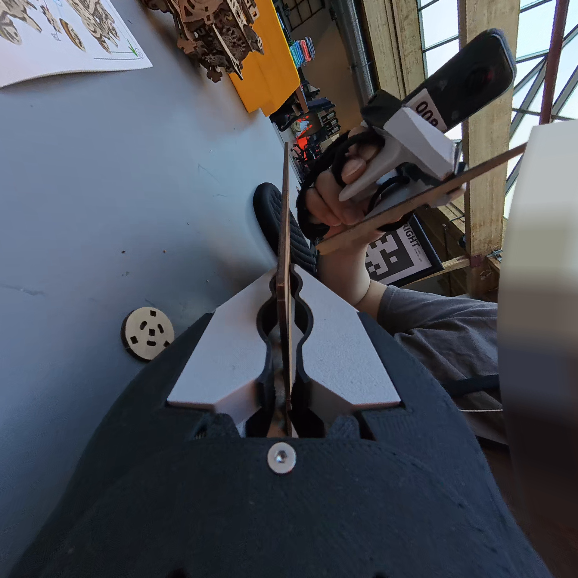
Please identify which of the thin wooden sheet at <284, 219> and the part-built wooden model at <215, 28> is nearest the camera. The thin wooden sheet sits closer.
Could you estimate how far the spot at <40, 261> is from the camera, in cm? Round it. Close to 9cm.
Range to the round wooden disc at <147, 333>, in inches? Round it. Around 5in.
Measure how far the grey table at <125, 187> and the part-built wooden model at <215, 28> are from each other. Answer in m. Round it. Roughly 0.22m in a straight line.
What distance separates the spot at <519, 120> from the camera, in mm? Looks like 4630mm.
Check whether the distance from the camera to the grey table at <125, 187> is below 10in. Yes.
